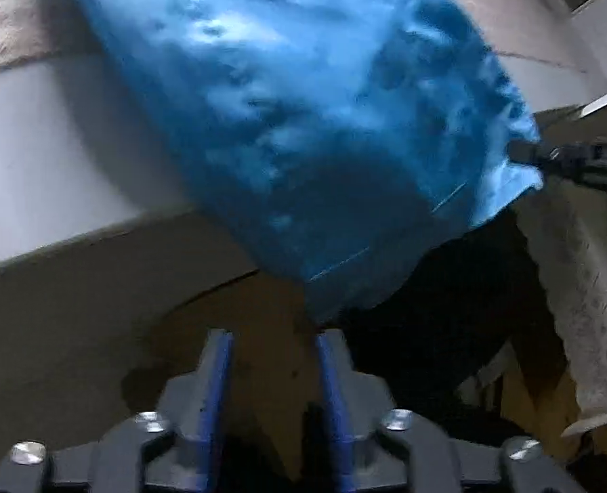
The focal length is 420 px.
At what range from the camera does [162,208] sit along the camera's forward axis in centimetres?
13.9

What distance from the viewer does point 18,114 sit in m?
0.116

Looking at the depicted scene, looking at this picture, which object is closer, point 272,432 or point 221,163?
point 221,163

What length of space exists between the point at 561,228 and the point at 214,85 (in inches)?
32.72

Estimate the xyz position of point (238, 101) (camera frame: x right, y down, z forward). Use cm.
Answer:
(-2.2, -4.9, 13.3)

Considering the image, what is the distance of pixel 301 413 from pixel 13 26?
22.95 inches

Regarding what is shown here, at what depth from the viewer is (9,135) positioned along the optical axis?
0.368 ft

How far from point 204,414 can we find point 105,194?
0.276 feet

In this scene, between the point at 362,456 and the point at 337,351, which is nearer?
the point at 362,456

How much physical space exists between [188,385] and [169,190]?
77mm

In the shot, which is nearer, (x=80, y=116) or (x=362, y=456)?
(x=362, y=456)

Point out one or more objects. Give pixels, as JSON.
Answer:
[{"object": "blue jacket", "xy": [269, 44]}]

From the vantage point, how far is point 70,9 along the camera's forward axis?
137 millimetres

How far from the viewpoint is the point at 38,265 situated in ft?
0.387

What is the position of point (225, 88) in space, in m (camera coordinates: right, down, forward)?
(-0.026, -0.053, 0.132)

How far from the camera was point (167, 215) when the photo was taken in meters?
0.141

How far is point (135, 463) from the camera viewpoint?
6.4cm

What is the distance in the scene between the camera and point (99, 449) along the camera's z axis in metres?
0.066
